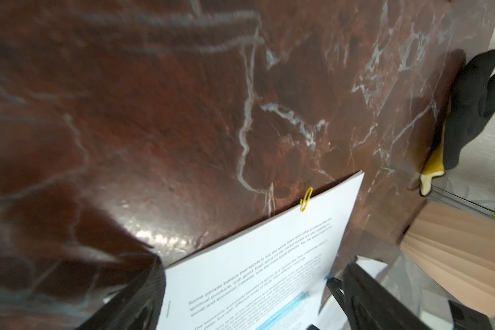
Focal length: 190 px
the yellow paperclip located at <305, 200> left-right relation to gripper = Right
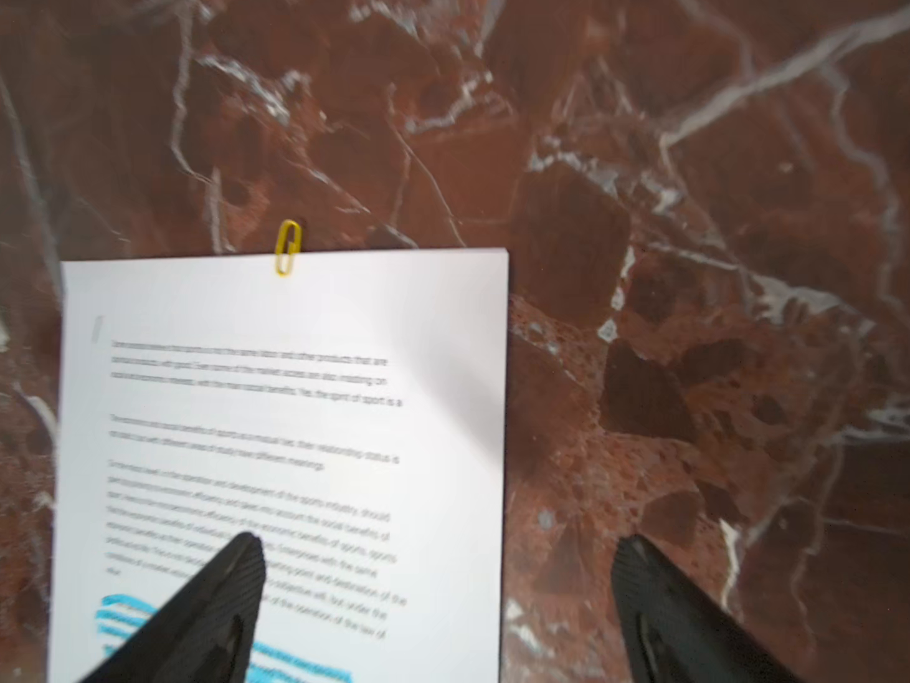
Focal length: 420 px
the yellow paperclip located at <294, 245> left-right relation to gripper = Left
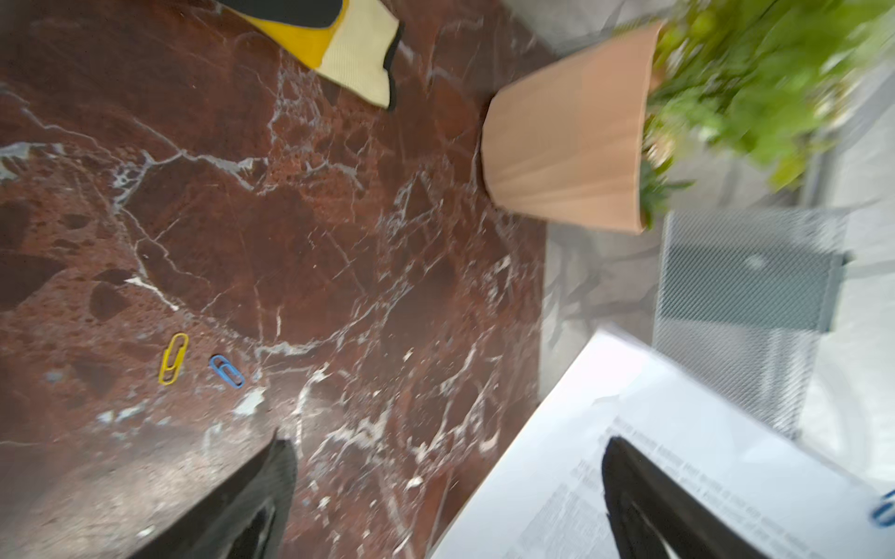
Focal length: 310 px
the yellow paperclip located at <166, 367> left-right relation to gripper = Left
